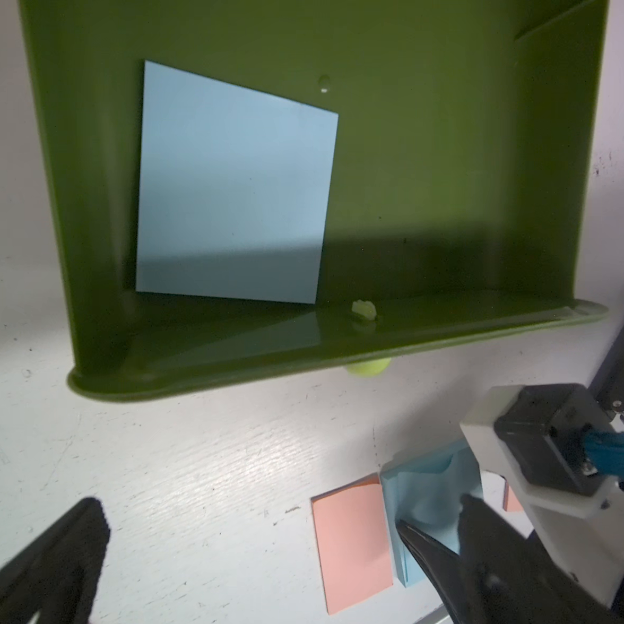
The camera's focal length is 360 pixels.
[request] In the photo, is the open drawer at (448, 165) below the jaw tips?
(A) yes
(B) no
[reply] B
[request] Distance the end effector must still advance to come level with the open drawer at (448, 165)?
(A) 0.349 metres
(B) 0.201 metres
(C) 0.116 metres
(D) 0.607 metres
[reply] C
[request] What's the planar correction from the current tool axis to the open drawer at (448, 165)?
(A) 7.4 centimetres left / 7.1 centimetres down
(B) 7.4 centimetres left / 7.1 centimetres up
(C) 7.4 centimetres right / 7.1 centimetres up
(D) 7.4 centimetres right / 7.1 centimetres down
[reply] C
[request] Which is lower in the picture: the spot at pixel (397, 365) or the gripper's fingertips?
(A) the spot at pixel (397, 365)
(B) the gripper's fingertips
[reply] B
